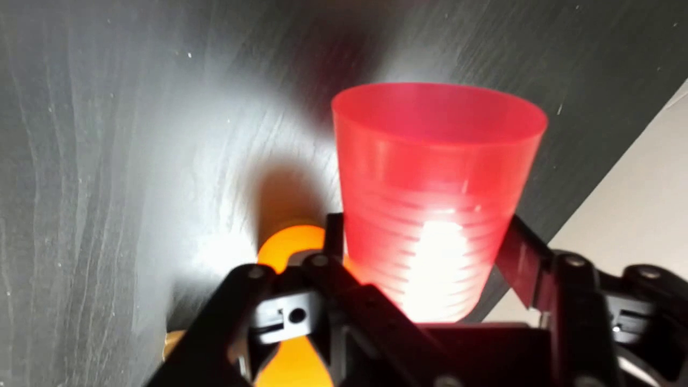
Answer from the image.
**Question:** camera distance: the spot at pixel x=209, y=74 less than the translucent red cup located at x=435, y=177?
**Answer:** no

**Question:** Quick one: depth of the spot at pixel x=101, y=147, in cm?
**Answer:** about 20.4 cm

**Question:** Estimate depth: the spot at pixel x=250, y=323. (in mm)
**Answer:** about 98 mm

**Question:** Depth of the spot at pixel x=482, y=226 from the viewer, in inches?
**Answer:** about 5.3 in

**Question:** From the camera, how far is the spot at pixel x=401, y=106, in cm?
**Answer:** about 14.5 cm

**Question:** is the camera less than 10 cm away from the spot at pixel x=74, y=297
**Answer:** no

